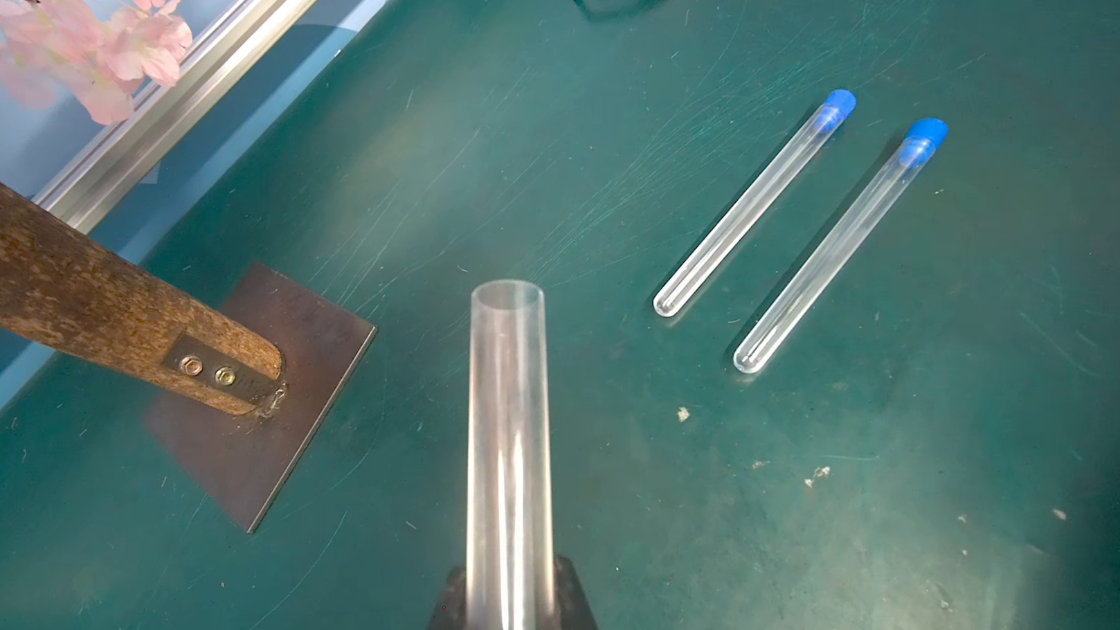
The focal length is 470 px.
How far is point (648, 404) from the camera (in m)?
0.239
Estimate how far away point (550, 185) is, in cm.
31.1
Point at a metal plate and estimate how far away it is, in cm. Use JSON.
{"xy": [238, 453], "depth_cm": 30.0}
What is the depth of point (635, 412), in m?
0.239
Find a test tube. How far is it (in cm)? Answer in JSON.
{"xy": [828, 115], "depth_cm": 26.1}
